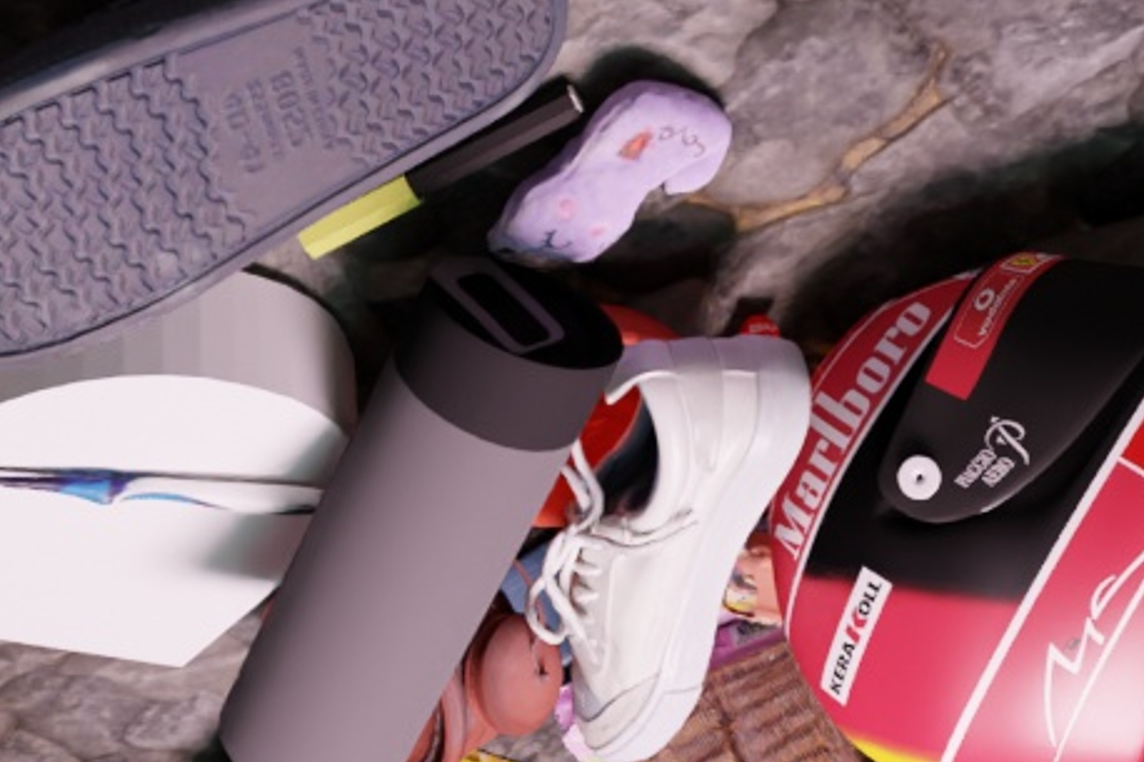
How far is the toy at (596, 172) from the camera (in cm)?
92.1
